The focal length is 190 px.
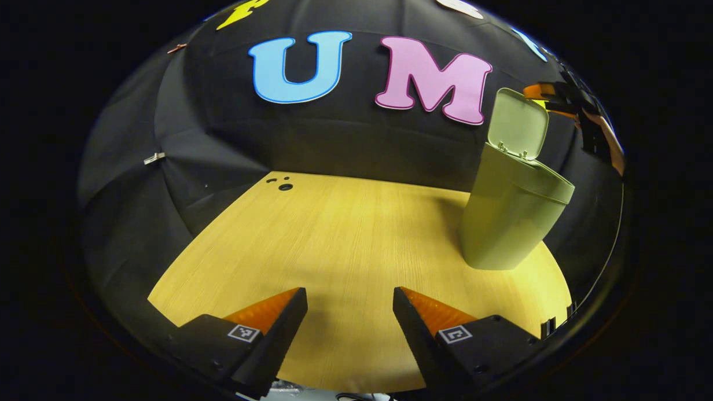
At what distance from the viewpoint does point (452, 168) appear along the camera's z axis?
0.621 m

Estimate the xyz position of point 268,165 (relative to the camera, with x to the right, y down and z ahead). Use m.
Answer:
(-0.373, -0.174, 0.728)

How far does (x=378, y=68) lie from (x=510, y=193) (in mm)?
509

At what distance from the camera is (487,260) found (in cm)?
33.7

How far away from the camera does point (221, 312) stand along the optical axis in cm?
21.9

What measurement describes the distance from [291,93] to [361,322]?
70.4cm

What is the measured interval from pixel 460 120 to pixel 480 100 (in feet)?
0.384

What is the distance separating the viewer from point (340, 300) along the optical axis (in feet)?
0.978

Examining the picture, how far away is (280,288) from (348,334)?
164 mm

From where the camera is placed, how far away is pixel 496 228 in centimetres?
29.6

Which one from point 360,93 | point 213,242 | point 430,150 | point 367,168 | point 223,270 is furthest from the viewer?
point 367,168

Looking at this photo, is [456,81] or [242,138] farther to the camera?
[242,138]

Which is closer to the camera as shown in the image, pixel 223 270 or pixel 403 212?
pixel 223 270

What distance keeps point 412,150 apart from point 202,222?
0.982 metres

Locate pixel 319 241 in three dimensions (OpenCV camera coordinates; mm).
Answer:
(-90, 113, 443)

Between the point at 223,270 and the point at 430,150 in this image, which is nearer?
the point at 223,270

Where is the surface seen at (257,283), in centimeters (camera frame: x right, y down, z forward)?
(-20.2, 18.8, 30.5)

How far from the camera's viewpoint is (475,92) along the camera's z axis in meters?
0.398

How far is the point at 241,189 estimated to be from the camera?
30.30 inches

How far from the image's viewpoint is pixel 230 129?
580 mm

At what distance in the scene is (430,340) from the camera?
0.218ft

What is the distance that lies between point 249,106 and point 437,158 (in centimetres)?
71.4

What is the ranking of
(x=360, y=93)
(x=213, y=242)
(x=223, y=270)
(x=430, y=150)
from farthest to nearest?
(x=430, y=150) > (x=360, y=93) > (x=213, y=242) > (x=223, y=270)
